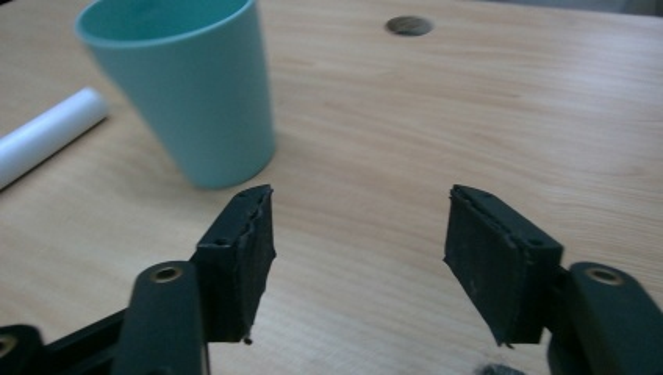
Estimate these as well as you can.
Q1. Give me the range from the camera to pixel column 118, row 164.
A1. 0.239 m

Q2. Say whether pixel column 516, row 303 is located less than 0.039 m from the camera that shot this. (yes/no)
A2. no

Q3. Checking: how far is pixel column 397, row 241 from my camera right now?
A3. 0.184 m

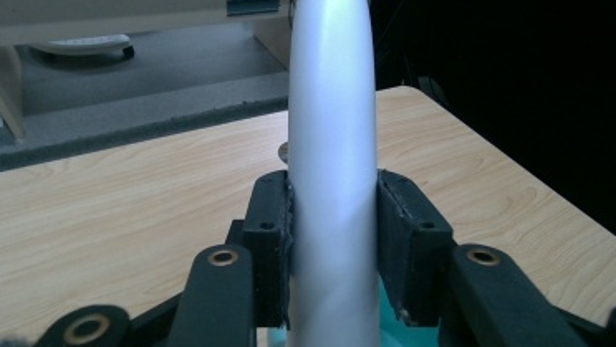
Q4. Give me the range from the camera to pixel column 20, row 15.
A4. 1.015 m

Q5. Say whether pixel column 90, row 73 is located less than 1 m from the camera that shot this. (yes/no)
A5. no

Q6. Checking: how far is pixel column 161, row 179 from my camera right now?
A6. 0.362 m

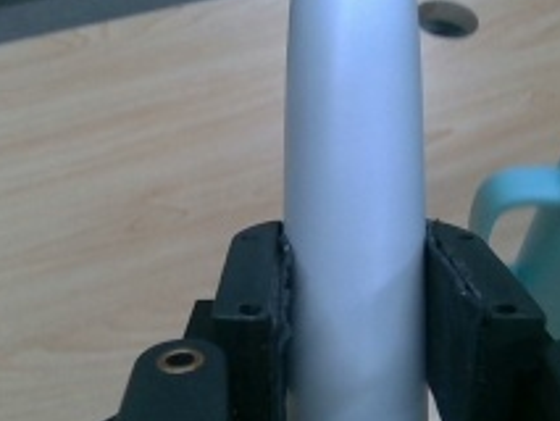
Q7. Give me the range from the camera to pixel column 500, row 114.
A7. 0.365 m

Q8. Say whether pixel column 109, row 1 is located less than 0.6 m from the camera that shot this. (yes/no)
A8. no

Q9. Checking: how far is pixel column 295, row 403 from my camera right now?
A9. 0.089 m

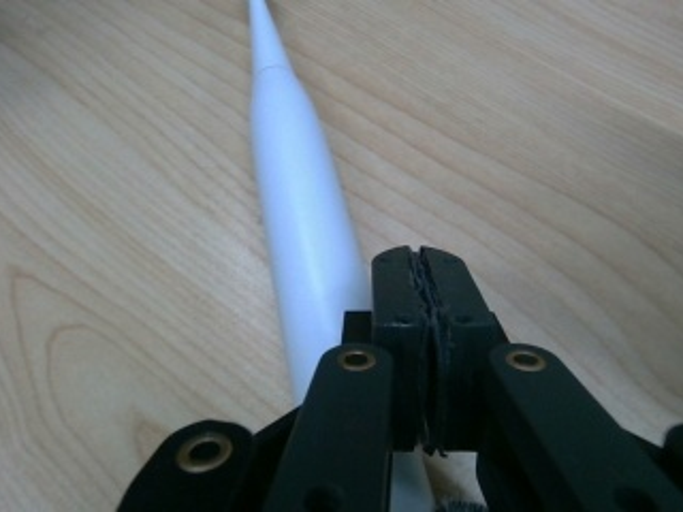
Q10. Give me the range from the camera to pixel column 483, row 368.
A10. 0.072 m

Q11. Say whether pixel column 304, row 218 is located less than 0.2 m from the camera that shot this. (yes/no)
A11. yes

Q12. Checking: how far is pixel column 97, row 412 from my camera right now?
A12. 0.128 m

